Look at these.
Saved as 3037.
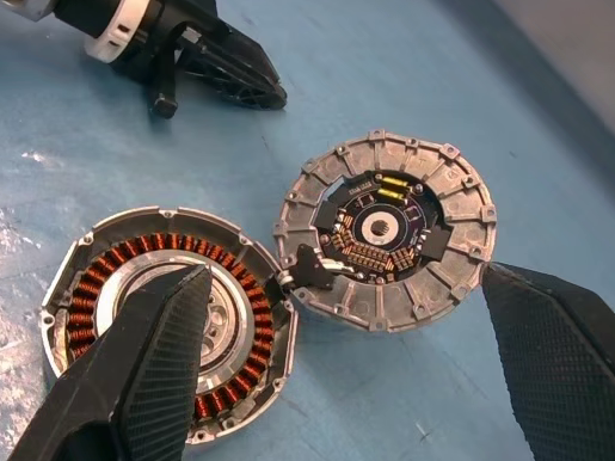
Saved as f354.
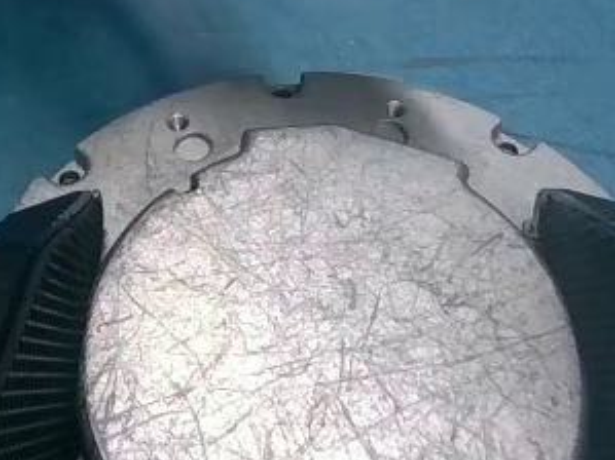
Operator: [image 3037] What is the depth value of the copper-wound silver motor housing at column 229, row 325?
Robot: approx. 181 mm
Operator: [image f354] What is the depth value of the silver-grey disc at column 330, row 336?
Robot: approx. 91 mm
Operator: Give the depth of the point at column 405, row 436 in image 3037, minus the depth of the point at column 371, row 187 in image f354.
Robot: 116 mm
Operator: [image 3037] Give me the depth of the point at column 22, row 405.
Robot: approx. 160 mm
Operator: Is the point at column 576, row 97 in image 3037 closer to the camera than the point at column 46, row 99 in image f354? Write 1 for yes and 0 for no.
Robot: 0
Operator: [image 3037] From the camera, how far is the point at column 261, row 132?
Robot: approx. 282 mm
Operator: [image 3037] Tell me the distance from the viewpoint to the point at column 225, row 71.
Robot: approx. 263 mm
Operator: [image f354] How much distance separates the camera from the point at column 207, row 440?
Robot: approx. 83 mm
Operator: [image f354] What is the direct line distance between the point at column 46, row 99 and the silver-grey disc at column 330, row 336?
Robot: approx. 83 mm
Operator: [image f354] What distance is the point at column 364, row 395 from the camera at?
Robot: approx. 88 mm
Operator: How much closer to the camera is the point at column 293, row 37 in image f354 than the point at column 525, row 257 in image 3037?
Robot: 161 mm
